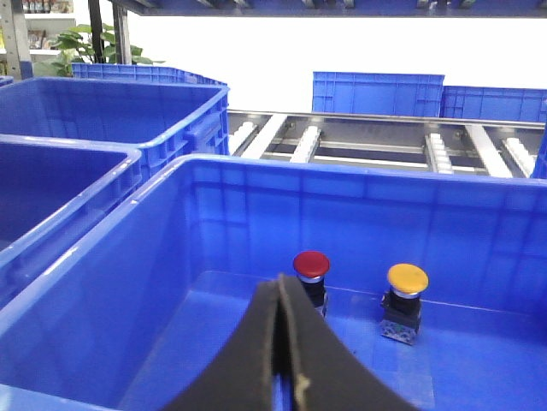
- To grasp the yellow button, what opening width is needed?
- 0.037 m wide.
